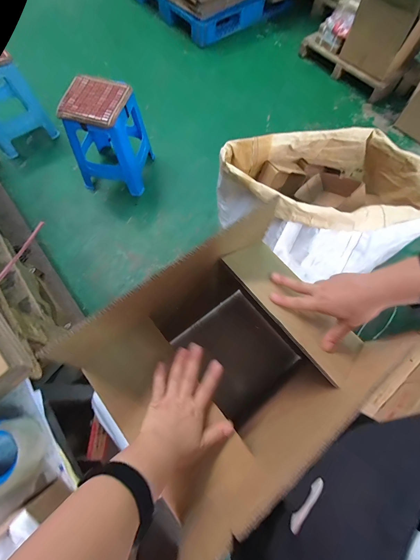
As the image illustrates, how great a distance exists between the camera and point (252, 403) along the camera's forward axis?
2.278 ft

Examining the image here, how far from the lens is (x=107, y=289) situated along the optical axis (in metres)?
1.340

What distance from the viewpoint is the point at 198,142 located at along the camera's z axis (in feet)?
5.462

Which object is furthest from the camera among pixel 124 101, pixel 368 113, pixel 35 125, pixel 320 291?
pixel 368 113

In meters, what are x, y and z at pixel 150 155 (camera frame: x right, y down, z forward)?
(-0.371, -0.778, 1.667)

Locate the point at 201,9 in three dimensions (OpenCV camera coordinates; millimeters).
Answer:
(-63, -1996, 1959)

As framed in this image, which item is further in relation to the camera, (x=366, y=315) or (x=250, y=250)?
(x=250, y=250)

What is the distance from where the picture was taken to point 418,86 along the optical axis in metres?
1.728

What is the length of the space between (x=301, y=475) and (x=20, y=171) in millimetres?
2051

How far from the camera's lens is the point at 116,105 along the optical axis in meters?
1.203

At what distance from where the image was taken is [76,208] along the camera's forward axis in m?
1.584

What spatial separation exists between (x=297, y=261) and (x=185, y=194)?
1.065m

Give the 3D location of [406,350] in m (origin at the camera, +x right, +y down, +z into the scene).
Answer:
(0.257, 0.092, 0.348)

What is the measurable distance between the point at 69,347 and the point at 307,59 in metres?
2.621

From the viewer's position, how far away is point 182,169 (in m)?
1.714

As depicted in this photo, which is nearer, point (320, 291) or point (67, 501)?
point (67, 501)

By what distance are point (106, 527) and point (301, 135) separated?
3.601 feet

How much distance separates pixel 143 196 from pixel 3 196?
26.69 inches

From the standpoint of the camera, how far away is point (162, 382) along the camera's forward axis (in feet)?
1.313

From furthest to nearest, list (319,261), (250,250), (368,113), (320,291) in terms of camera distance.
1. (368,113)
2. (319,261)
3. (250,250)
4. (320,291)

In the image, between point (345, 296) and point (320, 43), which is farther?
point (320, 43)

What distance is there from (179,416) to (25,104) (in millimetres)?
1978

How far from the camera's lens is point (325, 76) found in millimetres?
1997
